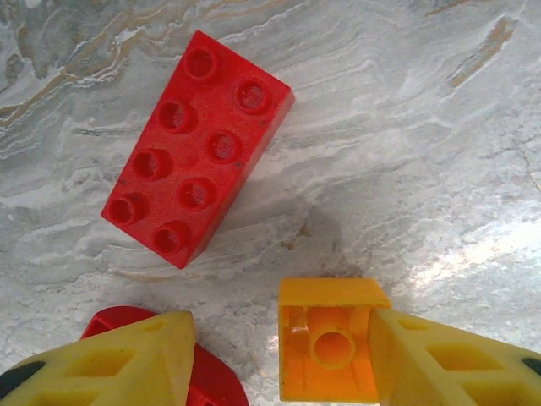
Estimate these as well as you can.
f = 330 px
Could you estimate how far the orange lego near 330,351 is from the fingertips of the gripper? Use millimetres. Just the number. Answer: 16
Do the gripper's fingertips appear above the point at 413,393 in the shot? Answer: yes
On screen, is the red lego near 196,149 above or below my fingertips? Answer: above
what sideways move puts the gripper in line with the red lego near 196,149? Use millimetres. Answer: 24 left
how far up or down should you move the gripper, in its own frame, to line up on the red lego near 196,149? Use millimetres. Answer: 44 up
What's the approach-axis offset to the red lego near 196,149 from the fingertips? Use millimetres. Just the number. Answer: 24
